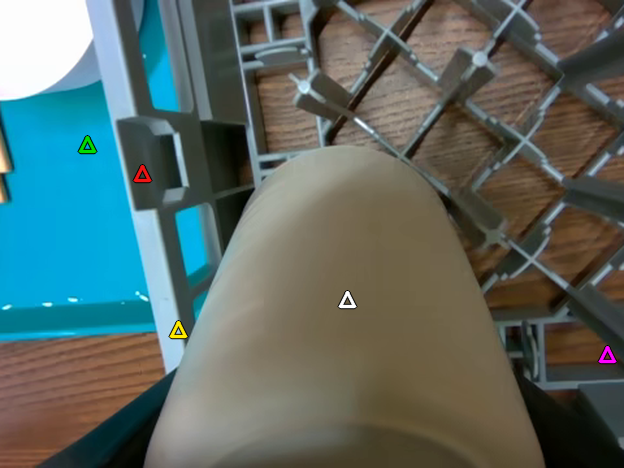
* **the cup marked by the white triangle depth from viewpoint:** 7.0 cm.
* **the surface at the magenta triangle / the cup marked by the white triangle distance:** 20.6 cm.
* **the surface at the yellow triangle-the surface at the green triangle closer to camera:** The surface at the yellow triangle.
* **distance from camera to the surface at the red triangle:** 14.0 cm.
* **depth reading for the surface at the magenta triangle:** 20.6 cm.
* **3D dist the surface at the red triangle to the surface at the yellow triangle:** 5.3 cm.
